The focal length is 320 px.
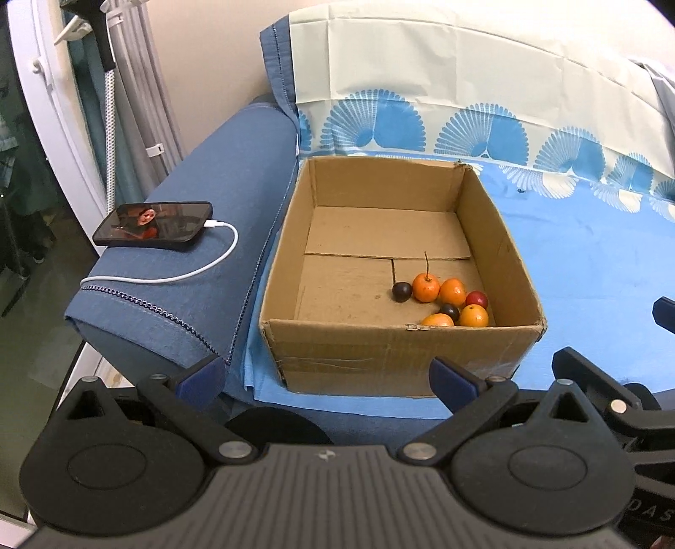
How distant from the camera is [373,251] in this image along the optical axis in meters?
0.482

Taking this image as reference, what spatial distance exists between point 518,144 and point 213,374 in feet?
2.854

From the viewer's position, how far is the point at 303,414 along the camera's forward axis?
0.351m

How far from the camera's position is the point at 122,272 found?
0.943 ft

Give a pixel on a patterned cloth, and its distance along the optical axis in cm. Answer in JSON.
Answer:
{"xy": [464, 85], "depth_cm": 60.1}

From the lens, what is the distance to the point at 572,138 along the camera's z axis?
0.608m

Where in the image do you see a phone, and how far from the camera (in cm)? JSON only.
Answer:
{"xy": [154, 226], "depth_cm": 32.5}

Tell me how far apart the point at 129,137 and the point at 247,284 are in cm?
64.4

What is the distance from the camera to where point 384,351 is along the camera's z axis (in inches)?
11.30

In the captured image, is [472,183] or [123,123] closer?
[472,183]

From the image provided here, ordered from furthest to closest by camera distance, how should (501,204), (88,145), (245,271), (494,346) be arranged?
(88,145)
(501,204)
(245,271)
(494,346)

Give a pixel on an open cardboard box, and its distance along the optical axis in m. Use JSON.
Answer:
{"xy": [397, 359], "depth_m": 0.294}

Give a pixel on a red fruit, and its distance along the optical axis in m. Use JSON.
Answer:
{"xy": [477, 300], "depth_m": 0.369}

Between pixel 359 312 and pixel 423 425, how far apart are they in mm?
164

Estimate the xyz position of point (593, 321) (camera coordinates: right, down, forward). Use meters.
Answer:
(0.435, 0.063, 0.376)

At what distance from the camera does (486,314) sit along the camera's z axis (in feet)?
1.137

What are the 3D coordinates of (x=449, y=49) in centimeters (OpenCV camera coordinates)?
(28.5, -55.4, 55.4)

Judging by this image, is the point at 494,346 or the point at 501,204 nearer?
the point at 494,346

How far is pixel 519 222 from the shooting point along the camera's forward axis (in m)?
0.550

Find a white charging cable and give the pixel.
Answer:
(184, 276)

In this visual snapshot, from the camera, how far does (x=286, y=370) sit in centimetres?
32.4

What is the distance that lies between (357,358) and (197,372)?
207 mm
